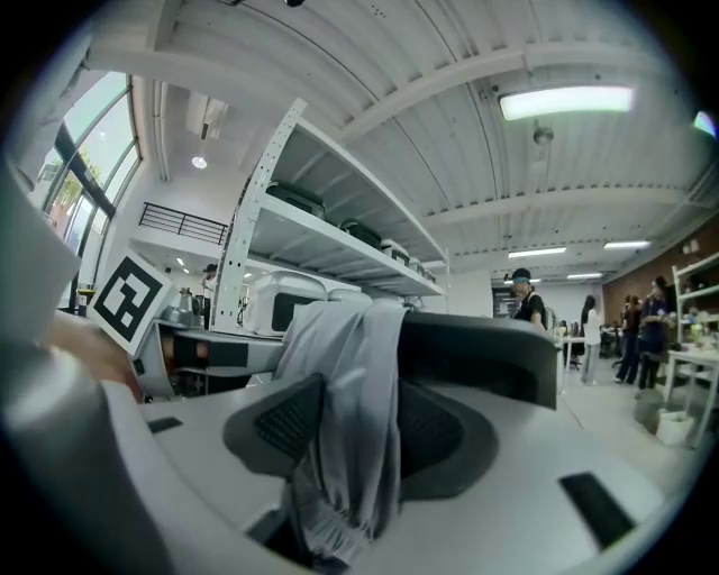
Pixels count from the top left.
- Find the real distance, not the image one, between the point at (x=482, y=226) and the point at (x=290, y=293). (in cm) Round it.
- 343 cm
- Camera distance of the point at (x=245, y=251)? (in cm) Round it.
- 38 cm
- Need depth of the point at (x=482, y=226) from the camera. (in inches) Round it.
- 103 in
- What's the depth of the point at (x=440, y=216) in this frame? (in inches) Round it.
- 100 in
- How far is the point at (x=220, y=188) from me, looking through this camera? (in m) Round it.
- 3.63 m
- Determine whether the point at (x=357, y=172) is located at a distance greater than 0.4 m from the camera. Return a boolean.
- true
